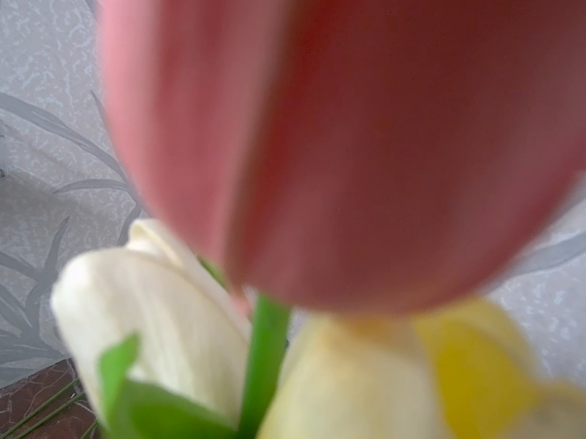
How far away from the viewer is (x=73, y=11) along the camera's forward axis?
521 millimetres

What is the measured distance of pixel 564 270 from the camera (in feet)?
1.02

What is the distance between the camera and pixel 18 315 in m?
0.53

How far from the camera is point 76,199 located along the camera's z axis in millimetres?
570

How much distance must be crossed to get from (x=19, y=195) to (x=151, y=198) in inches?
24.06

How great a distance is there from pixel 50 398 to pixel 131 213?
34.4cm

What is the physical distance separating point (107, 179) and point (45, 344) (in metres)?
0.33

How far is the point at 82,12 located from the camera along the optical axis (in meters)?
0.53

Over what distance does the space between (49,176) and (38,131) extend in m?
0.07

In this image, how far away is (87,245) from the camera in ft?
1.97

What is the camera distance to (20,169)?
19.72 inches

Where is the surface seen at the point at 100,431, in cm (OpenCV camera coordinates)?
(-27.2, 28.0, 40.5)

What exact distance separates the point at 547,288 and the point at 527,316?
0.107 ft

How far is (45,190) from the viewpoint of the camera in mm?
533

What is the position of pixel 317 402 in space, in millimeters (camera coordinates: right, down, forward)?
(5, 33, 60)

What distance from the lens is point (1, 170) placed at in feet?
1.31

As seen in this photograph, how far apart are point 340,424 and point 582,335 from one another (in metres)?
0.36

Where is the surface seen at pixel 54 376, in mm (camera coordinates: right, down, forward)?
(-407, 251, 487)
